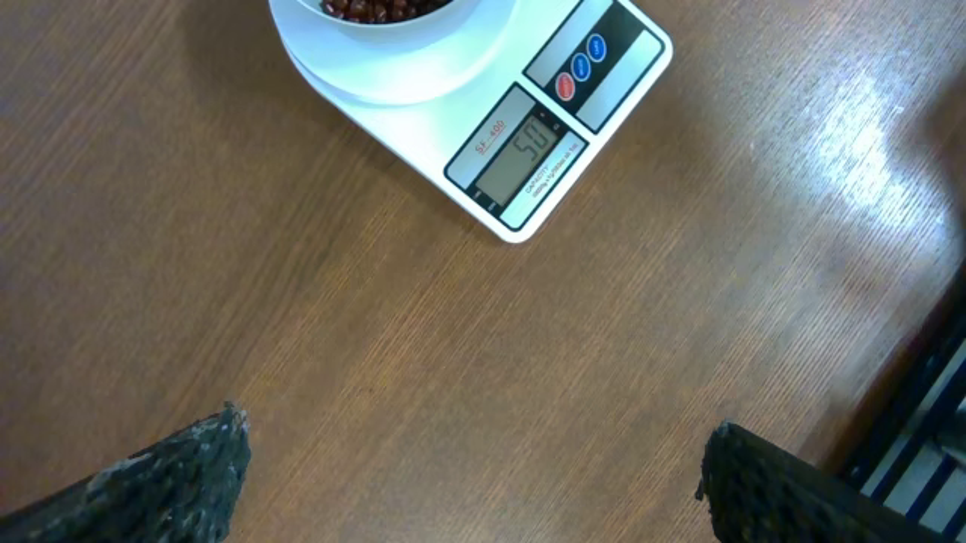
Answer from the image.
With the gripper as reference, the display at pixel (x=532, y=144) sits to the right.
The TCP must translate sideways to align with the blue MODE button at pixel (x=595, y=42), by six centimetres right.
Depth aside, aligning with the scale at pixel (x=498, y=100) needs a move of one centimetre right and four centimetres up.
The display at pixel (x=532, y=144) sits twenty-eight centimetres from the camera.
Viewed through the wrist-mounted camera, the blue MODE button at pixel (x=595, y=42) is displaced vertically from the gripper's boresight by seven centimetres up.
